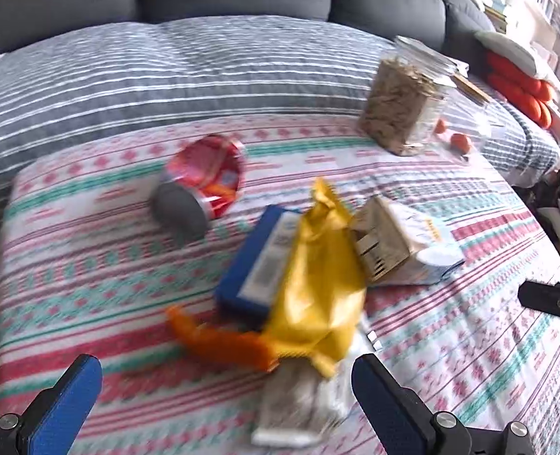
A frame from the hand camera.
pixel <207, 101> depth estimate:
33.9 centimeters.
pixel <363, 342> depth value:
18.2 centimeters.
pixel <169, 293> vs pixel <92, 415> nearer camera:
Pixel <92, 415>.
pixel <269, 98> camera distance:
37.4 centimeters.
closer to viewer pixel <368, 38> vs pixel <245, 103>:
Pixel <245, 103>.
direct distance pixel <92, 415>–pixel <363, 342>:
17.9 centimeters.
